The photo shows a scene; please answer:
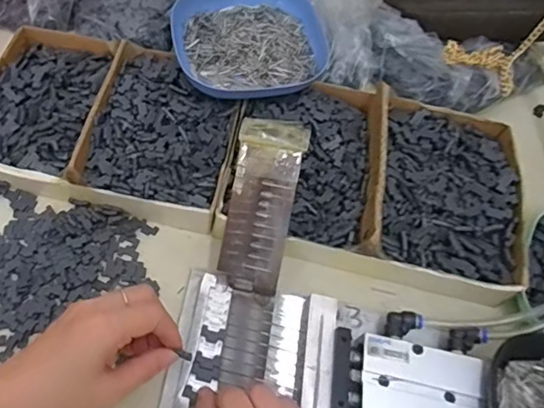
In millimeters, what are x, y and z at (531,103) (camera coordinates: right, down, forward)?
(265, -109, 588)

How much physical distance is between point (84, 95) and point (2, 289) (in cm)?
19.7

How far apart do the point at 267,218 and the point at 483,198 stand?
0.189 metres

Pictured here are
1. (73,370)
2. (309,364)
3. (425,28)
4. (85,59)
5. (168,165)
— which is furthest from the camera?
(425,28)

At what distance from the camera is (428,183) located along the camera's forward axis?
0.474 metres

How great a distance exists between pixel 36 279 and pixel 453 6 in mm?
479

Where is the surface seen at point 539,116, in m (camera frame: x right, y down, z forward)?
(0.268, -0.093, 0.581)

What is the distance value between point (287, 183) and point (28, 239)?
22.4cm

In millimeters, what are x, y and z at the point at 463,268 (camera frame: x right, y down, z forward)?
(146, 49, 443)

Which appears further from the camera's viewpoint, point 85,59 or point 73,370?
point 85,59

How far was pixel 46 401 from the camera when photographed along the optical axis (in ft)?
0.947

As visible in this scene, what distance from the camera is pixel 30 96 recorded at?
1.473 ft

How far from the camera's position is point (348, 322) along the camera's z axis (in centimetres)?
42.4

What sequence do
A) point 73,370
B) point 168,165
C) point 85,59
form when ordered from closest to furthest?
1. point 73,370
2. point 168,165
3. point 85,59

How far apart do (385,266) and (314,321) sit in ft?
0.326

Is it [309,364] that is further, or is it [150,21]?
[150,21]

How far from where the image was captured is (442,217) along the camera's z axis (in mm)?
459

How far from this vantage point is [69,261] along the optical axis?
1.324 ft

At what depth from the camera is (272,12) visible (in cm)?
50.4

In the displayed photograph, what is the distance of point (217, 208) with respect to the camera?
0.416 meters

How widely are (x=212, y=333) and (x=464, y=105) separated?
0.334m

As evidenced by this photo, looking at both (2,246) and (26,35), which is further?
(26,35)

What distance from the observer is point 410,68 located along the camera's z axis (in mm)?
549
